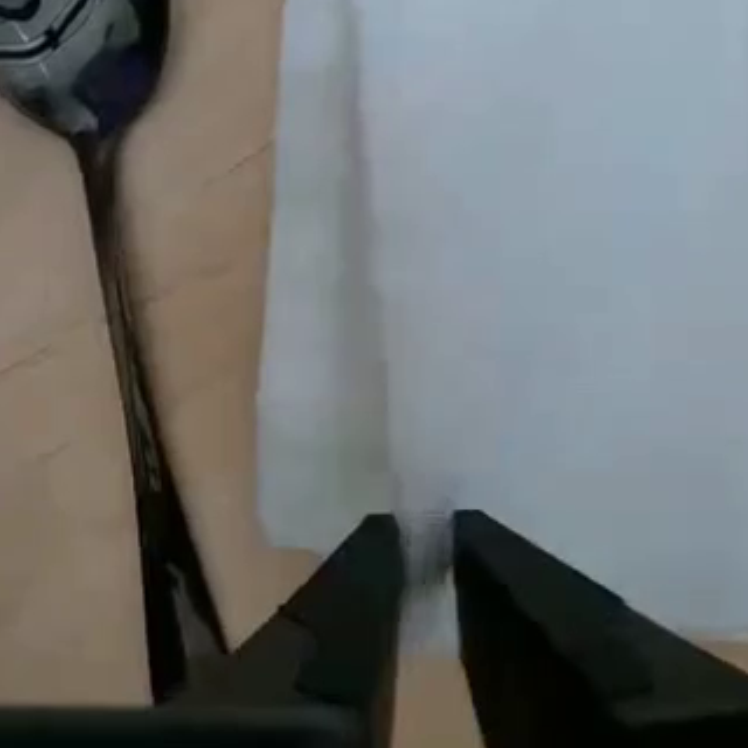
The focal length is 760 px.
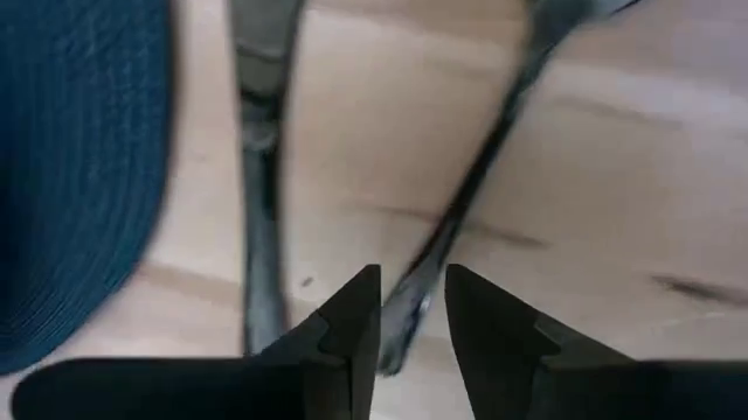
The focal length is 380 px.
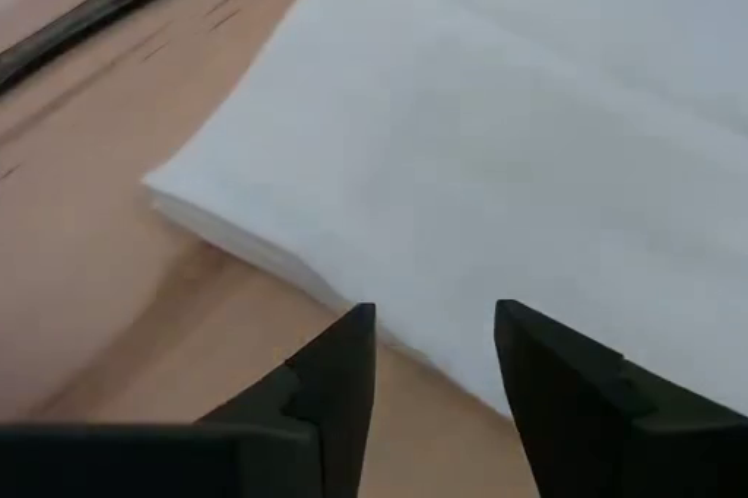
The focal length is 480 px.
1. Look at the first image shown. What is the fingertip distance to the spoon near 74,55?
105 mm.
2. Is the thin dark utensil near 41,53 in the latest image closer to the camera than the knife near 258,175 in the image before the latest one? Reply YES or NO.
NO.
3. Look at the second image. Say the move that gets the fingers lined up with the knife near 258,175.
Left: 45 mm, up: 27 mm.
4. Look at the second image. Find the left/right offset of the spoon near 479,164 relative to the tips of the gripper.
Right: 17 mm.
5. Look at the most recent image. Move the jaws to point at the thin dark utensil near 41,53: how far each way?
Left: 137 mm, up: 61 mm.
